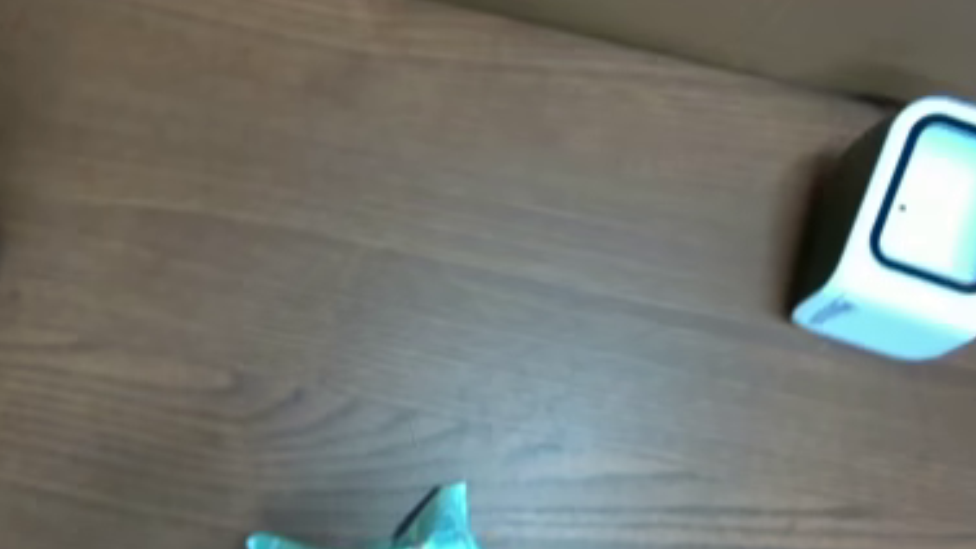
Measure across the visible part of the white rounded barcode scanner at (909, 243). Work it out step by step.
True size ~ 13.7 cm
Edges: (867, 348), (965, 105)
Apparent size = sqrt((965 - 867)**2 + (348 - 105)**2) = 262 px
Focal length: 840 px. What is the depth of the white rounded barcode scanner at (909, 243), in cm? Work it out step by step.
Distance from the camera = focal length * true size / apparent size = 840 * 13.7 / 262 = 43.9 cm
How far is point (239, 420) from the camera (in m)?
0.46
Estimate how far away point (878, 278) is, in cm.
44.1
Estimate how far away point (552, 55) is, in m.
0.52
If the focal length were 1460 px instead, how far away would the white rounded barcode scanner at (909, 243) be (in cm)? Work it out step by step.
Distance from the camera = focal length * true size / apparent size = 1460 * 13.7 / 262 = 76.3 cm
